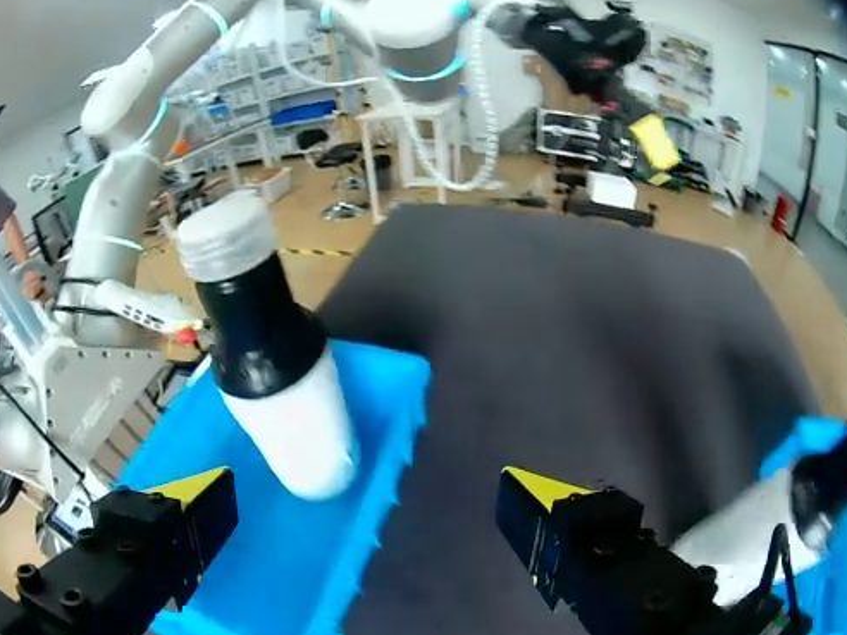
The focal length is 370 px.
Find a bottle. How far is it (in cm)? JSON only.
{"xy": [274, 367], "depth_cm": 14.5}
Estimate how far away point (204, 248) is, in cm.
11.1
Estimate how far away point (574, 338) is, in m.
0.33
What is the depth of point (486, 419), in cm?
28.2
